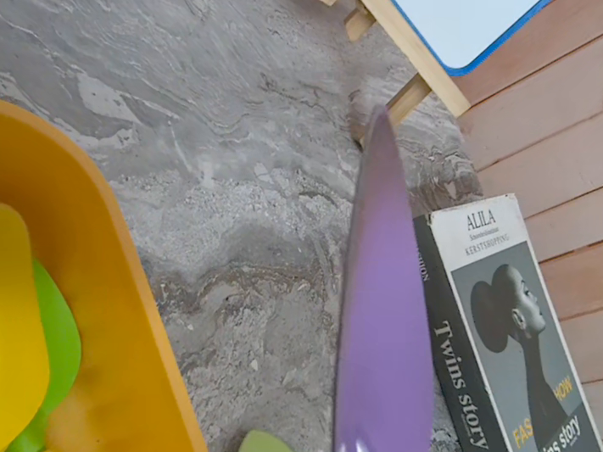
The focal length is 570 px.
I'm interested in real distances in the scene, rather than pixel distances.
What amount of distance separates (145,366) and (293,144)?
8.68 inches

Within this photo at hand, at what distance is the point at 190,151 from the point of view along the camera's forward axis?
34.6 centimetres

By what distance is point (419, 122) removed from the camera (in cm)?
55.0

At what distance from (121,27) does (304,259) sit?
0.172 meters

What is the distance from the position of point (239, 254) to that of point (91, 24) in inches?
5.73

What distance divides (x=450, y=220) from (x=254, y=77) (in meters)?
0.188

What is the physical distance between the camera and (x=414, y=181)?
1.676 ft

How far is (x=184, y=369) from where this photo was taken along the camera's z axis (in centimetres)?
29.9

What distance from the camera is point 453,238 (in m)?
0.453

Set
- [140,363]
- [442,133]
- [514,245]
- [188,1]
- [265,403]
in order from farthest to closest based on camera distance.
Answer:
1. [442,133]
2. [514,245]
3. [188,1]
4. [265,403]
5. [140,363]

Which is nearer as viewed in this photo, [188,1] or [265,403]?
[265,403]

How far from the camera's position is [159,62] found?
0.349 meters

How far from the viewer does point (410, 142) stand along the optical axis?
0.527 metres

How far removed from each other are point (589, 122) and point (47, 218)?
21.03 inches

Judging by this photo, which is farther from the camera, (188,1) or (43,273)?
(188,1)

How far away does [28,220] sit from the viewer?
0.797 feet

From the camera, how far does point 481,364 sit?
0.426 meters

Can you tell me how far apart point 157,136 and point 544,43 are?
444 millimetres

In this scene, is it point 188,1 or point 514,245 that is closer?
point 188,1

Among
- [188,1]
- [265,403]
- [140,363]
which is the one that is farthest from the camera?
[188,1]

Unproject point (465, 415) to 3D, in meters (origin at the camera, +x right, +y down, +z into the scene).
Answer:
(0.128, 0.138, 0.435)

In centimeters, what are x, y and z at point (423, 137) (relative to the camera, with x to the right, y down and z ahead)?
(12.0, -7.9, 54.8)

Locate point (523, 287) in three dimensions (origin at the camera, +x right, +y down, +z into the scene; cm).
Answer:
(20.5, 5.4, 51.1)
